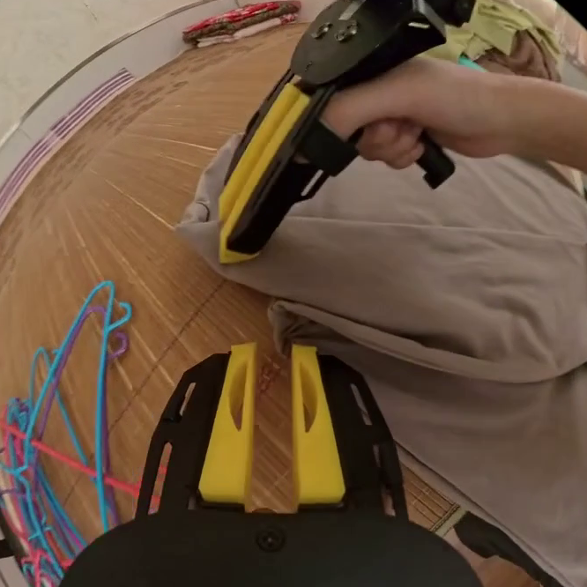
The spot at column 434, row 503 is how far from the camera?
11.7 centimeters.
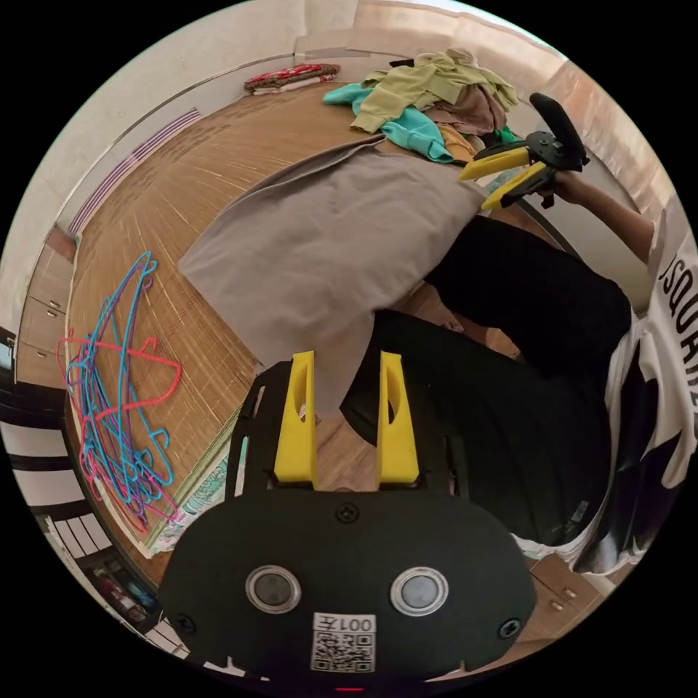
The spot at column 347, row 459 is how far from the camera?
69.6 centimeters.
